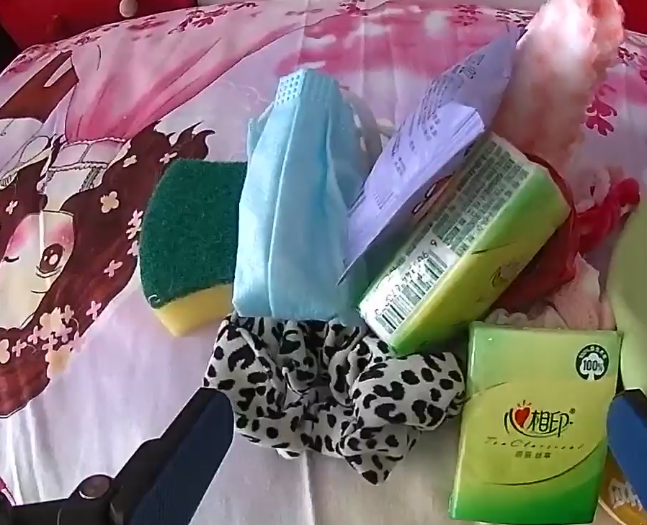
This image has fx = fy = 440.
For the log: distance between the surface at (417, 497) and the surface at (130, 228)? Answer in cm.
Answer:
18.7 centimeters.
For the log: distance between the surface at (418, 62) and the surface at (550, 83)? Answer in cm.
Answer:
15.7 centimeters.
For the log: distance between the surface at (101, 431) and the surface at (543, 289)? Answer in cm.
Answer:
18.5 centimeters.
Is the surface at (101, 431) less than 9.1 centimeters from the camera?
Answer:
No.
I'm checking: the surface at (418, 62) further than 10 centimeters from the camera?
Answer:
Yes.
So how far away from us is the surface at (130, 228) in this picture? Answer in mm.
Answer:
221 millimeters.
